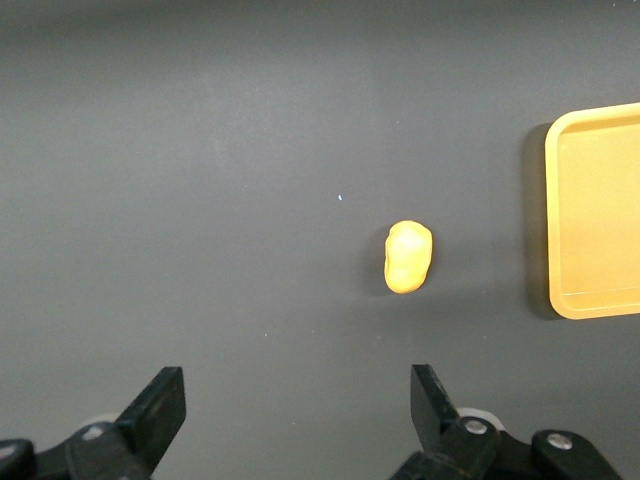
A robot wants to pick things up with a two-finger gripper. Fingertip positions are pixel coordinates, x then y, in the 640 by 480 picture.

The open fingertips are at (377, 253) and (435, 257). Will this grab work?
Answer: Yes

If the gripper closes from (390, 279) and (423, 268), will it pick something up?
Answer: No

